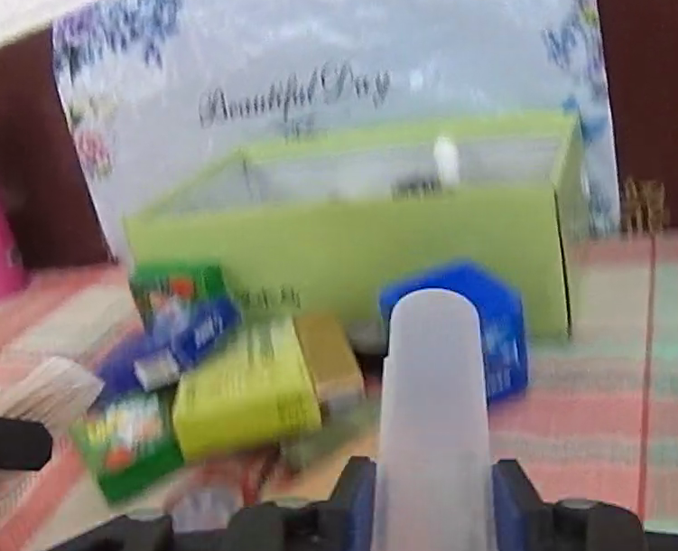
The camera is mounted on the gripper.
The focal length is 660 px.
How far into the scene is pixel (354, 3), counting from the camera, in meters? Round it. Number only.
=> 0.47
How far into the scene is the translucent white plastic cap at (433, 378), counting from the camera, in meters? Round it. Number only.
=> 0.15
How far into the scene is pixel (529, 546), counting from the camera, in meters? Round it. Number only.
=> 0.09
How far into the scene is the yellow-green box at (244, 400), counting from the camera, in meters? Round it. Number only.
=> 0.29
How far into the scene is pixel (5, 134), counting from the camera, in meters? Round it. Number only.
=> 0.67
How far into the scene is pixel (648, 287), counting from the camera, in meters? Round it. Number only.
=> 0.38
